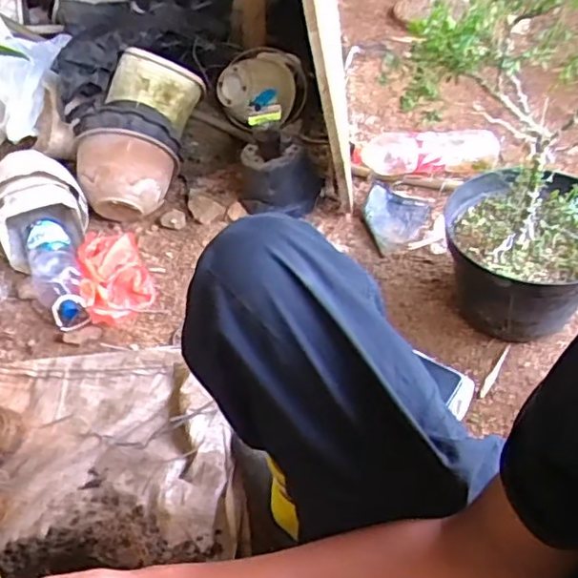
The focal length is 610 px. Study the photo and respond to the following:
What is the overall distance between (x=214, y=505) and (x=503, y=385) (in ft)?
1.60

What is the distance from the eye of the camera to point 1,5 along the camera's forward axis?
5.668 ft

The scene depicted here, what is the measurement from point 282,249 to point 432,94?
39.6 cm

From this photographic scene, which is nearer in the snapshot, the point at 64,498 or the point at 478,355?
the point at 64,498

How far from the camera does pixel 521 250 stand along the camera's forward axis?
37.45 inches

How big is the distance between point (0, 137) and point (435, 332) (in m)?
1.14

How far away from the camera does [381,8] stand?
6.212 feet

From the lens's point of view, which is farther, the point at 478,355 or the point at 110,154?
the point at 110,154

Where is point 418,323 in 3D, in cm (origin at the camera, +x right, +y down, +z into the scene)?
(23.0, 6.2, 107.7)

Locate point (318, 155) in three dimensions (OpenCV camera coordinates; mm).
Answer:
(69, -315, 1436)

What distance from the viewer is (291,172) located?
1.24m

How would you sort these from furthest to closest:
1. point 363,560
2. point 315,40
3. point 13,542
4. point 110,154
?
point 110,154, point 315,40, point 13,542, point 363,560

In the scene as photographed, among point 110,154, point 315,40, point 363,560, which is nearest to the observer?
point 363,560

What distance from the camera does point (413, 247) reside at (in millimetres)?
1192

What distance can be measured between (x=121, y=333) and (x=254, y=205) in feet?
1.29

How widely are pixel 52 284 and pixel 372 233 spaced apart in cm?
62.1

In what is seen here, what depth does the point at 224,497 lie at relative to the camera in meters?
0.88

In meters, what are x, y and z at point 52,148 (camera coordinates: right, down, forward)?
(-0.536, -0.319, 1.376)

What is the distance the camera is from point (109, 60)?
1.29 metres

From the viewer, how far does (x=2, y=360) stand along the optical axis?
107.6cm

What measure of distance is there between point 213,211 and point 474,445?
0.92 meters

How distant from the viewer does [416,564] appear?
17.61 inches
